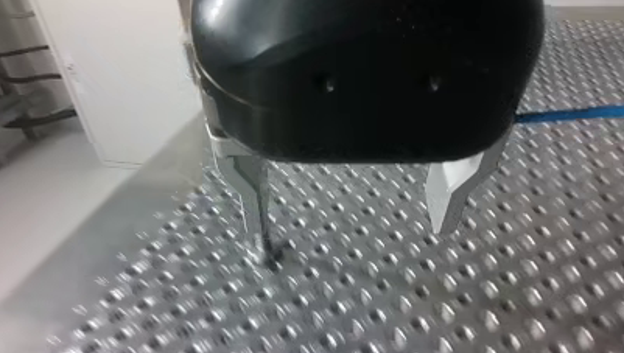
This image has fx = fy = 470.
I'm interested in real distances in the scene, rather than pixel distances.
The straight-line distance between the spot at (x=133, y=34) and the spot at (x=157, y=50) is 0.083 metres.
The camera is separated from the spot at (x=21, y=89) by 1.878 metres.
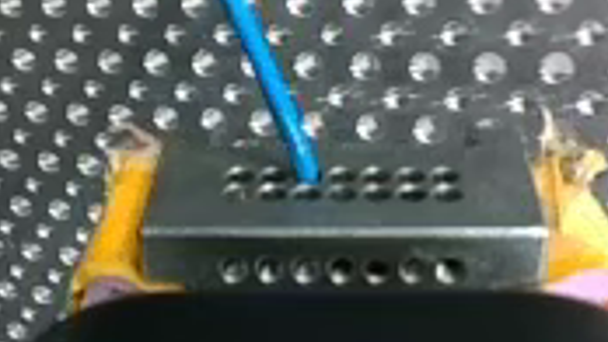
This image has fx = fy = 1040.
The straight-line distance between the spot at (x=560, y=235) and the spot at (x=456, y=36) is 0.199 metres.
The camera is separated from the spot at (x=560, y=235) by 0.125 metres.
